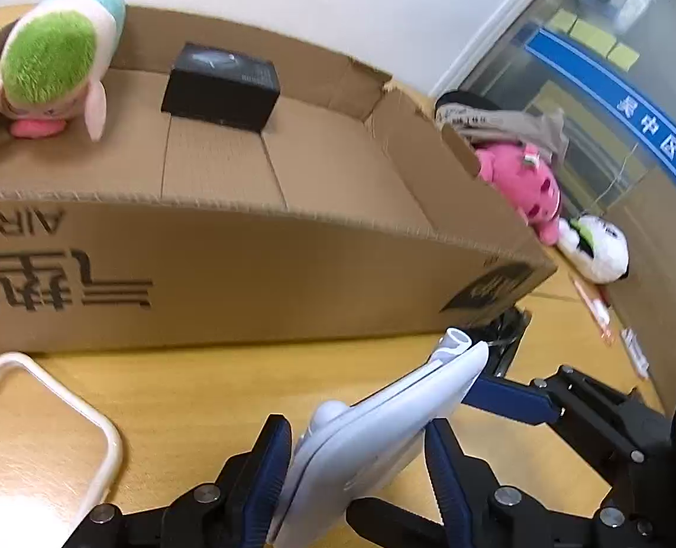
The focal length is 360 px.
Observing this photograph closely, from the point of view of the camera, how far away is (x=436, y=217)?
35.8cm

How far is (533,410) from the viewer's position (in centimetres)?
14.1

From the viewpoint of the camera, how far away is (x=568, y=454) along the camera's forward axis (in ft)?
0.822

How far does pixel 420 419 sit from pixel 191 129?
0.930 feet

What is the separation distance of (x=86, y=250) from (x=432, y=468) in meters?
0.129

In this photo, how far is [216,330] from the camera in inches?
6.25

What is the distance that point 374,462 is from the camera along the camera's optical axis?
9.5 cm

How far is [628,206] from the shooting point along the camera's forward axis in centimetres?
65.8

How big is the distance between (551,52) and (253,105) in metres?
1.010

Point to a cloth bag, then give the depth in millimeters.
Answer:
[504,120], 634 millimeters

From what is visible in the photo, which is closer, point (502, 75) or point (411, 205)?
point (411, 205)

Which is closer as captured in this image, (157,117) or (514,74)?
(157,117)

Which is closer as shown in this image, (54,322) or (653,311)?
(54,322)

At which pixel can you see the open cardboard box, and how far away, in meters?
(214, 268), 0.128 meters

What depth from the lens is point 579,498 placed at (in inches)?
8.74

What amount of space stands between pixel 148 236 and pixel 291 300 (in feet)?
0.245

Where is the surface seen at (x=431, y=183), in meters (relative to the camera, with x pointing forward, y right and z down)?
(0.367, 0.097, -0.097)

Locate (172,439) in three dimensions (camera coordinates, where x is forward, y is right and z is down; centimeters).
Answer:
(13.2, -7.2, 6.7)

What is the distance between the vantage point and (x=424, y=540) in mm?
80

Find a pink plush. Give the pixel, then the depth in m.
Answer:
(527, 185), 0.530 m

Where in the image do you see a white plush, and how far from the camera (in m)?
(595, 247), 0.583 m

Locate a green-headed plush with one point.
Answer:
(54, 67)

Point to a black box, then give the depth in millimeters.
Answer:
(223, 85), 272 millimeters
